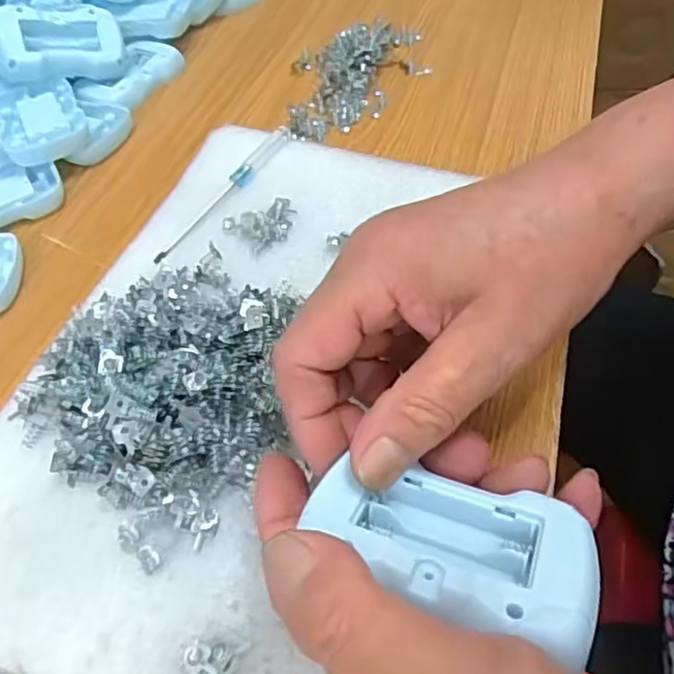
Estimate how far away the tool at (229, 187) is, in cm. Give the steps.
Opposite edges: (286, 129), (154, 264)
Physical size parallel to the image plane ≈ 11.3 cm
Apparent size = √((286 - 154)² + (264 - 129)²) = 189 px
Focal length ≈ 640 px
Depth = focal length · physical size / apparent size = 640 · 11.3 / 189 = 38.3 cm
